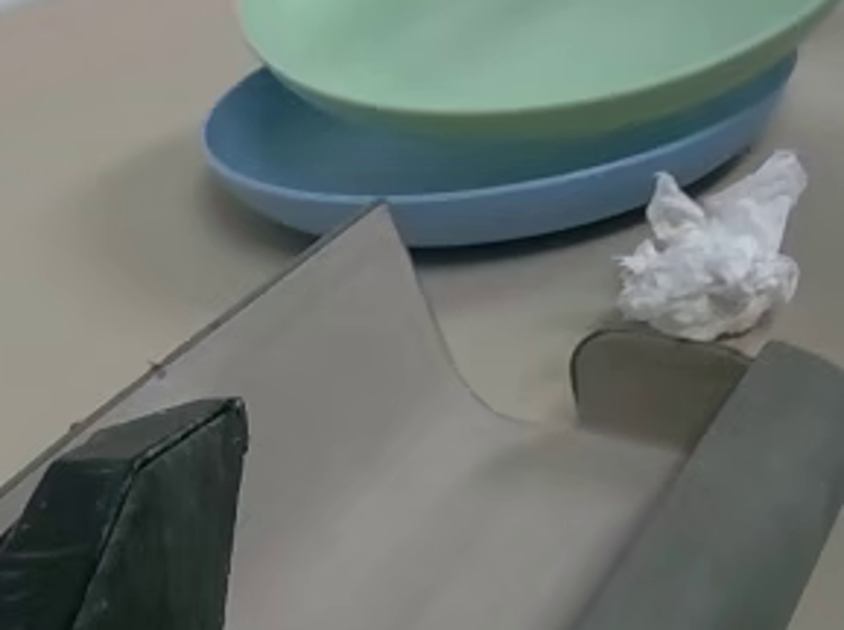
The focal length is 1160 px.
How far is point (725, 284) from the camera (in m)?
0.257
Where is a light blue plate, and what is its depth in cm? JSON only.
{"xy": [597, 185], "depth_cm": 30.1}
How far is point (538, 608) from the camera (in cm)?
19.3
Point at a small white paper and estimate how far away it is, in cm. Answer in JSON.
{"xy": [714, 272], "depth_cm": 26.0}
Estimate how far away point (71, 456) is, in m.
0.082
